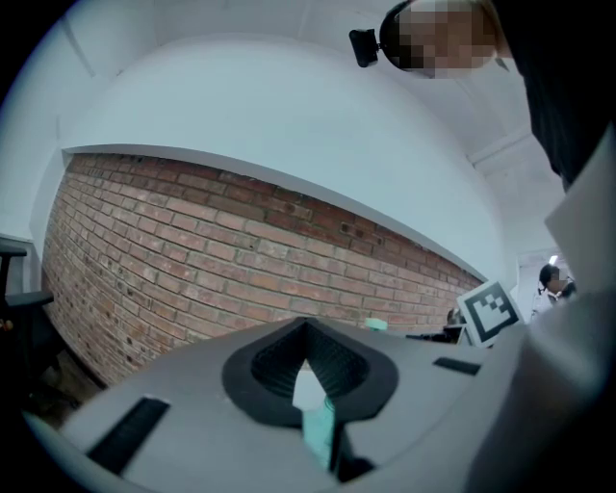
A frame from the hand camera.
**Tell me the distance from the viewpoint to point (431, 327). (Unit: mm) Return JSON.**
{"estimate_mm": 692}

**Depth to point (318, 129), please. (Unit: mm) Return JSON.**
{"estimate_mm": 472}

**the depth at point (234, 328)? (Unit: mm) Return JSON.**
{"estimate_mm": 456}

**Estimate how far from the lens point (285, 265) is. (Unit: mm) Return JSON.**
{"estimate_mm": 532}

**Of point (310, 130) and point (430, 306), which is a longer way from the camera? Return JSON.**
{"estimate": "point (430, 306)"}

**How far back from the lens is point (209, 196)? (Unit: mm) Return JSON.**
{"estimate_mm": 490}

